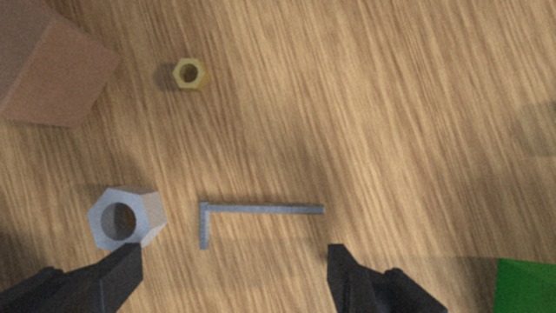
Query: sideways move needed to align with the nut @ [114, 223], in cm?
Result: 7 cm to the left
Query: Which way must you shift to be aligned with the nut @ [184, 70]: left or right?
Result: left
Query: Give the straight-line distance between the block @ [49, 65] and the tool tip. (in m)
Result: 0.13 m
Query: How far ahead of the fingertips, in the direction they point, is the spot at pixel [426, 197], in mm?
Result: 7 mm
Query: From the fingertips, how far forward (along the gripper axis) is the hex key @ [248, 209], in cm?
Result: 1 cm
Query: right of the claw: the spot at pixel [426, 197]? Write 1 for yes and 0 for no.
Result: 1
